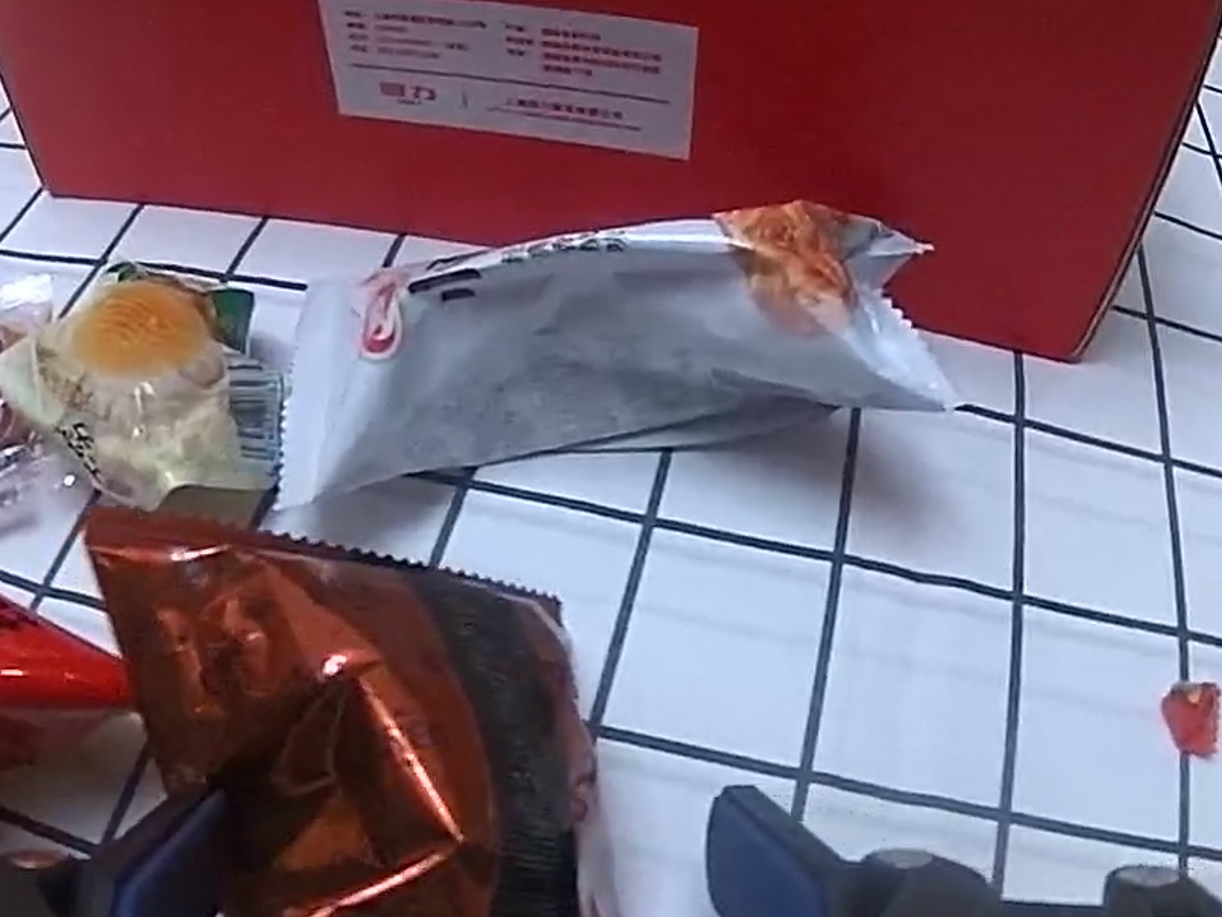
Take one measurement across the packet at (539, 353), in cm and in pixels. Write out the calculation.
Real size ≈ 11.5 cm
Edges: (291, 391), (887, 301)
Apparent size = √((887 - 291)² + (391 - 301)²) = 603 px
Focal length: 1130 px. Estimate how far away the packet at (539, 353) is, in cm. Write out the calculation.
Depth = focal length × real size / apparent size = 1130 × 11.5 / 603 = 21.6 cm
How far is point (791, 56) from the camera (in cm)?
19.4
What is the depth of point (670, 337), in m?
0.20
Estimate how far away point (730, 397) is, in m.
0.22
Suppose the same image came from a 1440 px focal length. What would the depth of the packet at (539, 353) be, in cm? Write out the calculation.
Depth = focal length × real size / apparent size = 1440 × 11.5 / 603 = 27.5 cm
